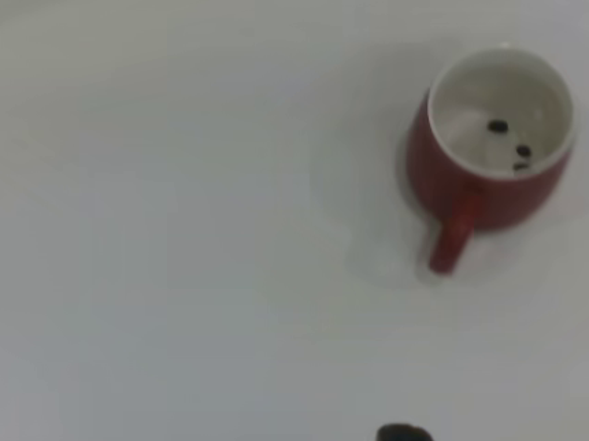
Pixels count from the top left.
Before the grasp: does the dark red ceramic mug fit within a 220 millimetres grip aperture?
yes

